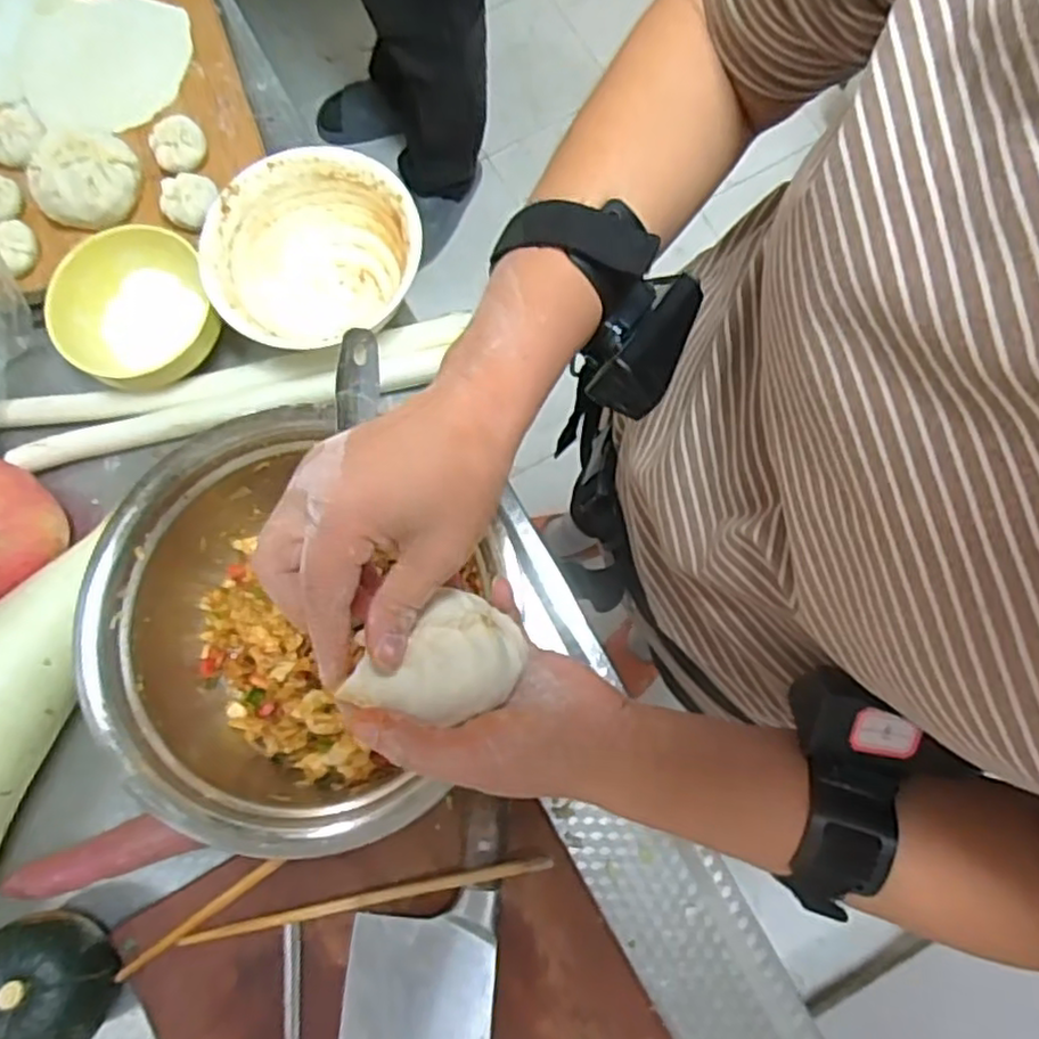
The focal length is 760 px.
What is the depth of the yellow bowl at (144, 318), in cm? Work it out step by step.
Opposite edges: (44, 321), (222, 322)
True size ≈ 12.5 cm
Size in the image = √((222 - 44)² + (322 - 321)²) = 178 px
Depth = focal length · true size / size in the image = 760 · 12.5 / 178 = 53.4 cm
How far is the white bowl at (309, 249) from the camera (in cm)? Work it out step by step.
Opposite edges: (197, 248), (422, 248)
True size ≈ 16.0 cm
Size in the image = 422 - 197 = 225 px
Depth = focal length · true size / size in the image = 760 · 16.0 / 225 = 54.0 cm
